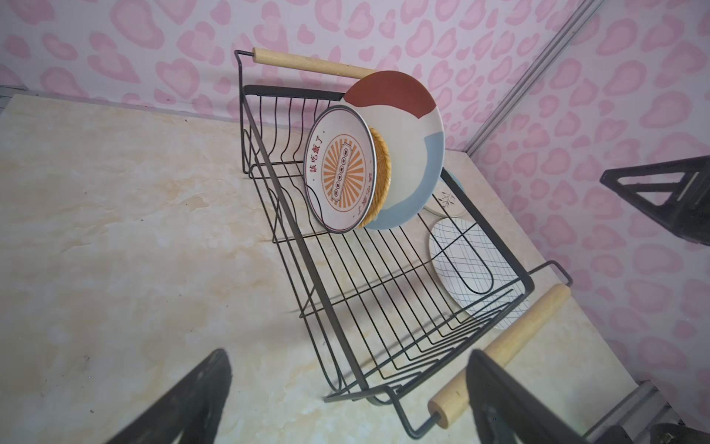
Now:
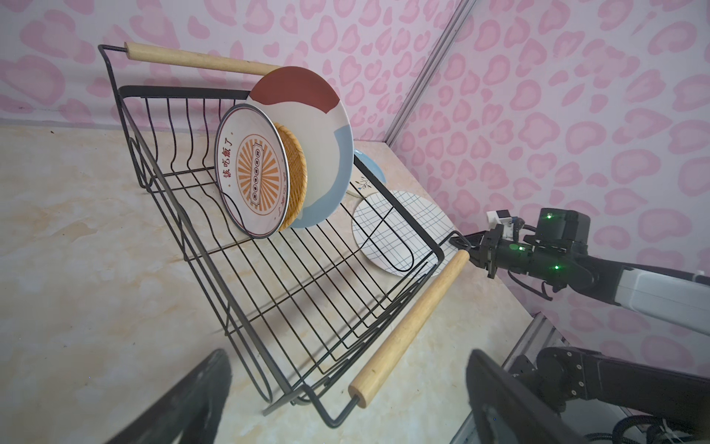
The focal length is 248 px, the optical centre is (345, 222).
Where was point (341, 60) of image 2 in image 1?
[433, 65]
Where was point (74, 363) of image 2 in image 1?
[184, 311]
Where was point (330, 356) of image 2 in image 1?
[391, 363]
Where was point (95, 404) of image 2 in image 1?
[195, 349]
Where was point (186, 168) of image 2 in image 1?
[280, 160]
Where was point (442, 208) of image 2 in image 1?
[526, 232]
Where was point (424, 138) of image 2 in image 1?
[513, 151]
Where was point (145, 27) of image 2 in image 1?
[265, 35]
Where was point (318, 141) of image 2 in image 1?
[406, 145]
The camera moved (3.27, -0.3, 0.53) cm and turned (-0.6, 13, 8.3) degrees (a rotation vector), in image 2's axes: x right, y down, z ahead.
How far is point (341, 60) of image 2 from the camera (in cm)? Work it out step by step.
In image 1: (433, 65)
Lens distortion: small, but non-square pixels can throw off triangulation
Depth ≈ 66.2 cm
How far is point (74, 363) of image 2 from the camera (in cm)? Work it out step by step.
In image 1: (184, 311)
Lens distortion: small, but non-square pixels can throw off triangulation
Depth ≈ 26.6 cm
